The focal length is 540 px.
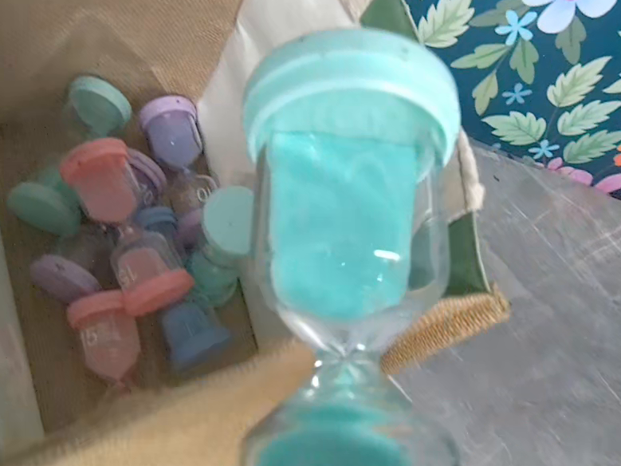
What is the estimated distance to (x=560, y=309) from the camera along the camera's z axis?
0.546m

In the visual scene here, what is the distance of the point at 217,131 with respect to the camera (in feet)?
1.376

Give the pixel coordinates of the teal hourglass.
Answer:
[349,239]

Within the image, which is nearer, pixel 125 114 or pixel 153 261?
pixel 153 261

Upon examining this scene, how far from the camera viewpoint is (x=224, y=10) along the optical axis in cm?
35.9

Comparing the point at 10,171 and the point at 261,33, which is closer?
the point at 261,33

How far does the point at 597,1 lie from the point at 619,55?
73 mm

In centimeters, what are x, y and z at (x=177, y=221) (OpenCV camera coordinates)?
(-9.2, -0.7, 39.1)

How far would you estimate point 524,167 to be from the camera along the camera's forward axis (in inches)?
24.30

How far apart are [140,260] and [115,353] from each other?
0.058 metres

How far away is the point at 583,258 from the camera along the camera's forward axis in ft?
1.958

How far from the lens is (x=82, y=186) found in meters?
0.346

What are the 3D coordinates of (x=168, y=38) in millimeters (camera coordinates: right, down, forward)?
(-95, -124, 383)

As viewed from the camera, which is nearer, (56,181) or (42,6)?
(42,6)

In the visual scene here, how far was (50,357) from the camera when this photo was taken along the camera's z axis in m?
0.347

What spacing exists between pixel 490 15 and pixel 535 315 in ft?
0.921

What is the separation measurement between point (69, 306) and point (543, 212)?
0.496m

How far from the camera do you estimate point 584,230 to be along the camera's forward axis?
61.8 centimetres
